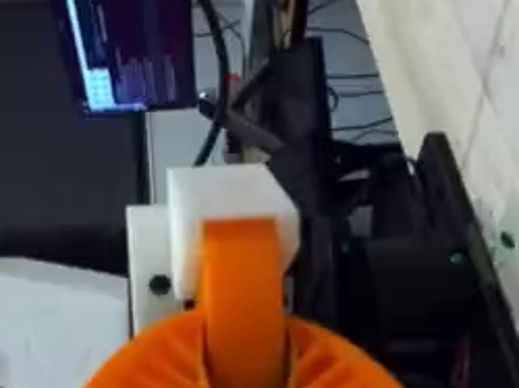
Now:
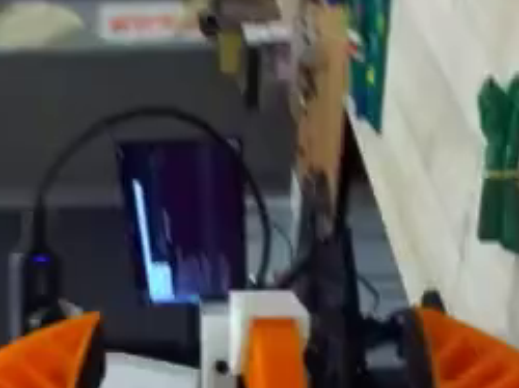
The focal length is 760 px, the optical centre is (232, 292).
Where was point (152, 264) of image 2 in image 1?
[89, 71]
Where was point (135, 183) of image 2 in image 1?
out of view
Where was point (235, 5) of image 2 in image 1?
out of view
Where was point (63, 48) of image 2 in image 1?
out of view
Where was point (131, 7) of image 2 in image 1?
out of view
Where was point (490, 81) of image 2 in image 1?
out of view
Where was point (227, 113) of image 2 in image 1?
out of view
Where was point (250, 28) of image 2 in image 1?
out of view
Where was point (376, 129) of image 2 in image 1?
out of view
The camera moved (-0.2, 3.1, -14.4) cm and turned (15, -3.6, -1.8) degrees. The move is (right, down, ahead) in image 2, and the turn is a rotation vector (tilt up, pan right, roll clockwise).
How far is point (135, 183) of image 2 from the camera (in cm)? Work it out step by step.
Same point in image 1: out of view, so can't triangulate
Depth: about 229.5 cm
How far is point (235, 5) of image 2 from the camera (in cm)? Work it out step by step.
Same point in image 1: out of view, so can't triangulate
Depth: about 305.8 cm
